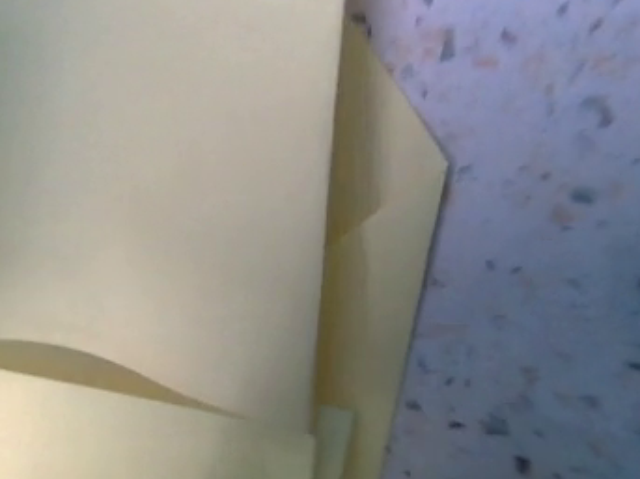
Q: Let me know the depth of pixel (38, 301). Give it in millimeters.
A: around 119 mm
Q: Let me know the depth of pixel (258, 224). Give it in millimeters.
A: around 110 mm
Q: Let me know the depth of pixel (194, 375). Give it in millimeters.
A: around 111 mm
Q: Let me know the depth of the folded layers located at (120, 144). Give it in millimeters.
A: around 117 mm
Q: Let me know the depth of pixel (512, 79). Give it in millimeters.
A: around 101 mm
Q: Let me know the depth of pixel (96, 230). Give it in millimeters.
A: around 117 mm
